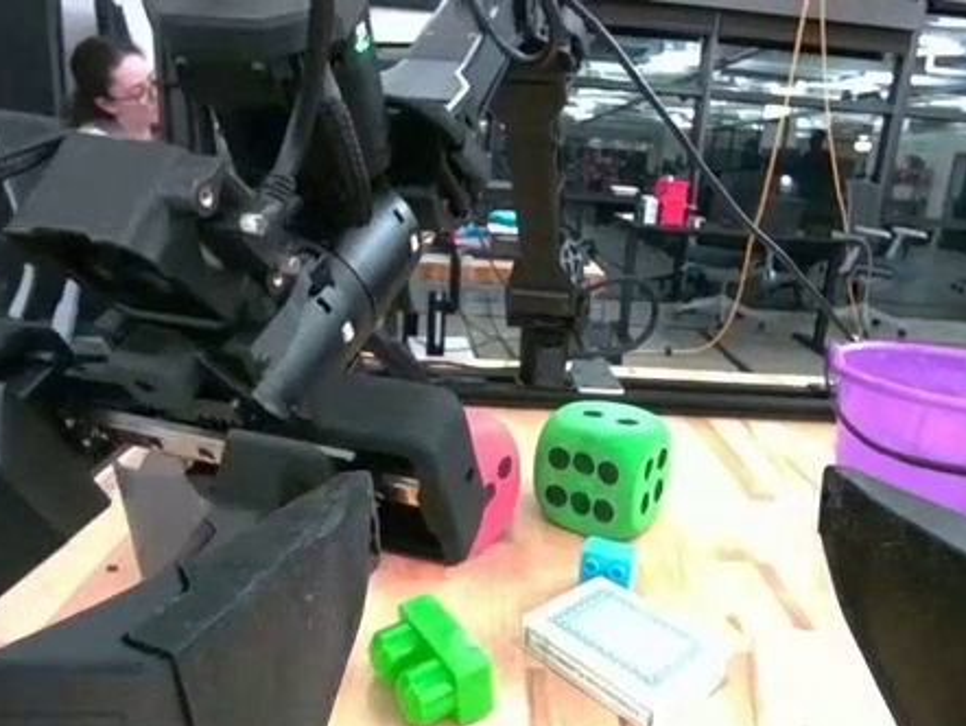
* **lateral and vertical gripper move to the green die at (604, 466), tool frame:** 2.9cm right, 16.6cm down
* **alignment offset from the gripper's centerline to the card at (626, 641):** 3.1cm right, 19.7cm down
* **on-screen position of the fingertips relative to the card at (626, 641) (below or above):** above
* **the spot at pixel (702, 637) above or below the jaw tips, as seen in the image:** below
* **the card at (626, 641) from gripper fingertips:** 28.5cm
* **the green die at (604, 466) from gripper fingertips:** 37.9cm
